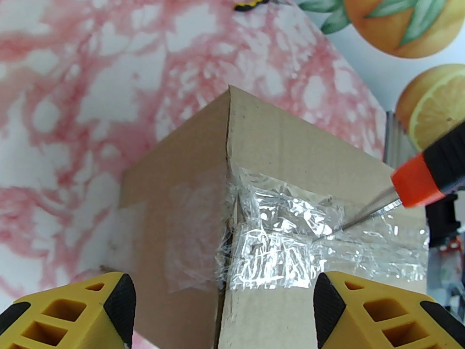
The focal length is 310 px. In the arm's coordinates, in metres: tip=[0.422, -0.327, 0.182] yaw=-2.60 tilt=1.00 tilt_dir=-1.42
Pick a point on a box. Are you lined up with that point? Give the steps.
Box: at (209, 326)
Spot straight below the gripper: (101, 266)
Gap right in the image ≈ 0.015 m
Gap up in the image ≈ -0.023 m
Image right, in the arm's axes = (cos(yaw), sin(yaw)) = (cos(-2.60), sin(-2.60)) = (-0.857, -0.516)
Image up, in the arm's axes = (-sin(yaw), cos(yaw)) = (0.516, -0.857)
Move = gap right · image right + gap up · image up = 0.015 · (-0.857, -0.516) + (-0.023) · (0.516, -0.857) = (-0.025, 0.012) m
New position = tip + move = (0.422, -0.327) + (-0.025, 0.012) = (0.397, -0.315) m
Length of the move = √((-0.025)² + 0.012²) = 0.028 m
Lined up (within 0.02 m)? 0.028 ≥ 0.02, so no
